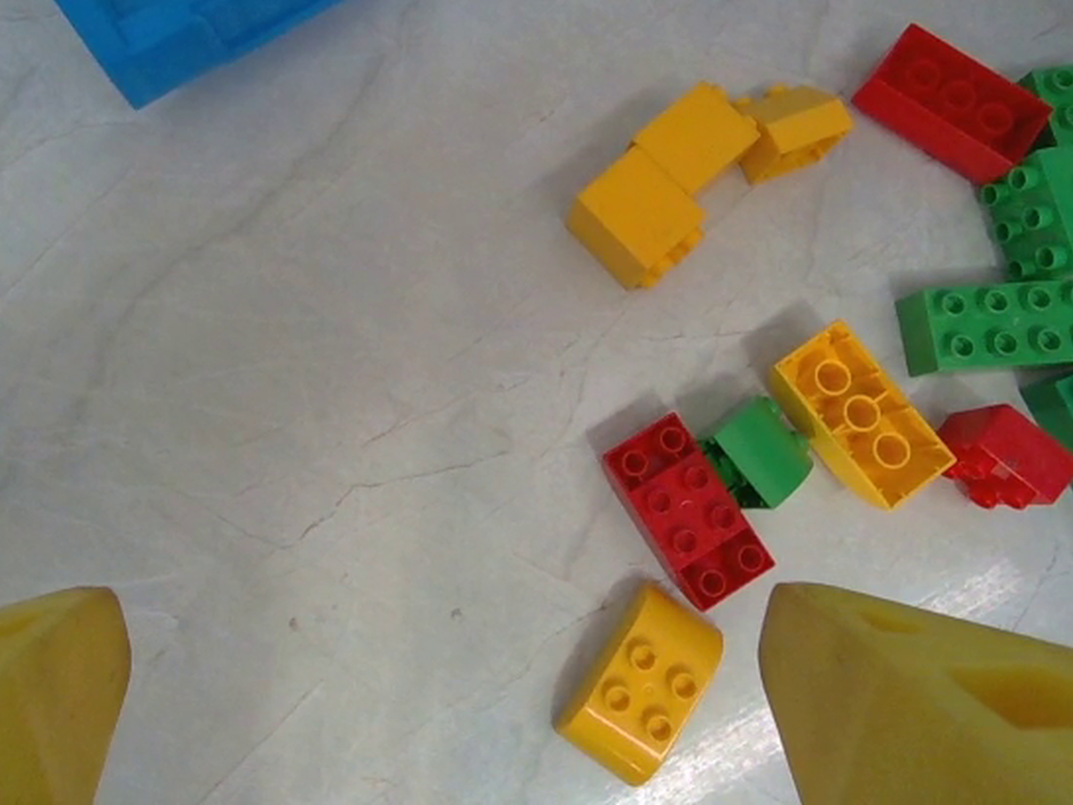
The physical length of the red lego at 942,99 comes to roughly 64 mm.
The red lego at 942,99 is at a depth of 302 mm.
